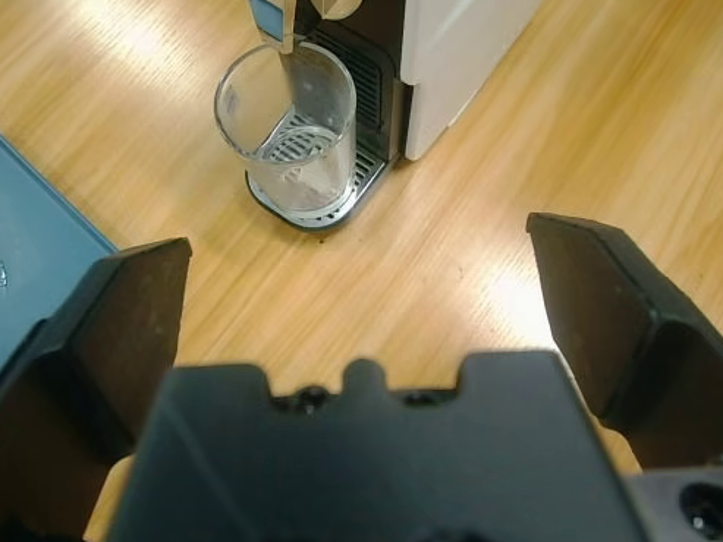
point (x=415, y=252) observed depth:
31.1 cm
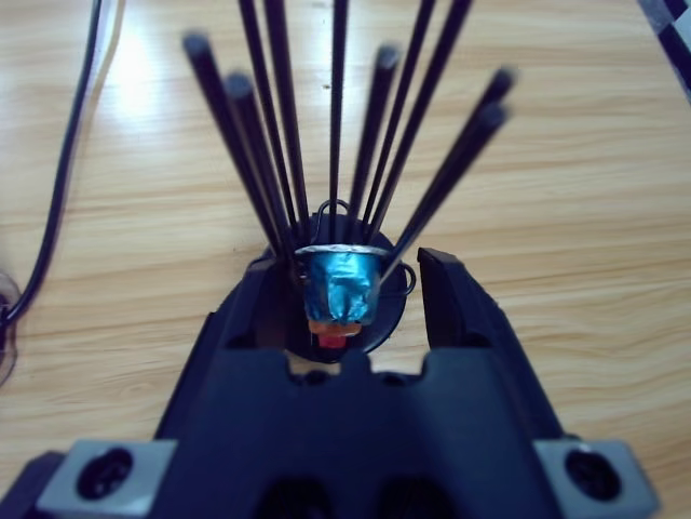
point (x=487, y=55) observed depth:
30.7 cm
